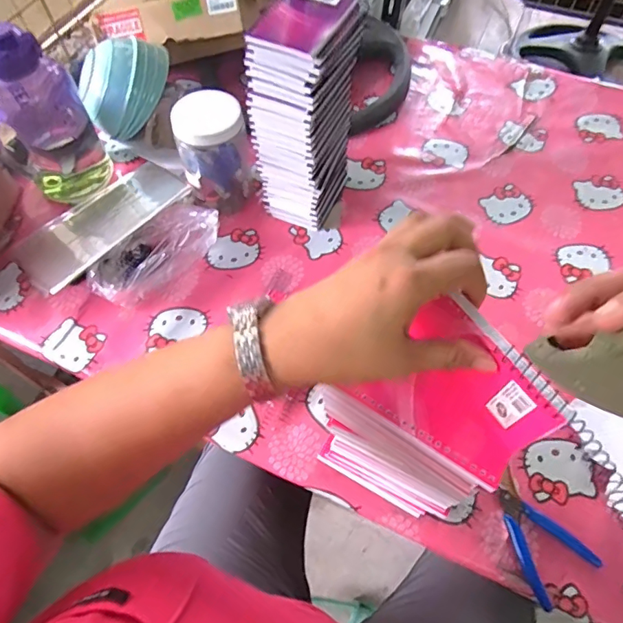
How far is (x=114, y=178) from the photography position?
0.793 m

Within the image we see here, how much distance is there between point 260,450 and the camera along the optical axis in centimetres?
57.0

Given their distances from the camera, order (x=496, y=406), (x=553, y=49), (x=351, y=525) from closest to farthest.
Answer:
(x=496, y=406) < (x=351, y=525) < (x=553, y=49)

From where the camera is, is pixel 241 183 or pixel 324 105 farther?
pixel 241 183

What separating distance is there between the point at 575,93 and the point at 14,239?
1.011m

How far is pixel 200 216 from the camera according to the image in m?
0.693

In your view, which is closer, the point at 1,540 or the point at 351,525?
the point at 1,540

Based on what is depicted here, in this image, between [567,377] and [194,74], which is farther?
[194,74]

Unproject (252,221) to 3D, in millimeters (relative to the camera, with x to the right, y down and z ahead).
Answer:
(-94, -142, 743)

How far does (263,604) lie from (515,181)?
2.392 ft

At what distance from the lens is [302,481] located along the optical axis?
55.2 cm

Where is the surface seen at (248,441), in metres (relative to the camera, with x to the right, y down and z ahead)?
(-0.077, 0.160, 0.574)

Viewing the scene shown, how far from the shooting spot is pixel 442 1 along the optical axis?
1221mm

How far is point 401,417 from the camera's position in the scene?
1.064 feet

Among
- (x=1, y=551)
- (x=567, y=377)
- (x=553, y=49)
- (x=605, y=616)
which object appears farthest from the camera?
(x=553, y=49)

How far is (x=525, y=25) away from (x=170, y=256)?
5.233 ft

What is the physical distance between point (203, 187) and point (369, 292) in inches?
20.78

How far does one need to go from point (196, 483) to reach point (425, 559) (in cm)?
30.5

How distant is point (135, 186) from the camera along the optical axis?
2.587 feet

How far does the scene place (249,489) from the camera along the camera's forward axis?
57.7cm

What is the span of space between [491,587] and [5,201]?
850 millimetres

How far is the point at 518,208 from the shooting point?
29.61 inches

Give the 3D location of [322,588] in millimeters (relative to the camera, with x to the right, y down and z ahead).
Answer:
(25, 654, 1107)
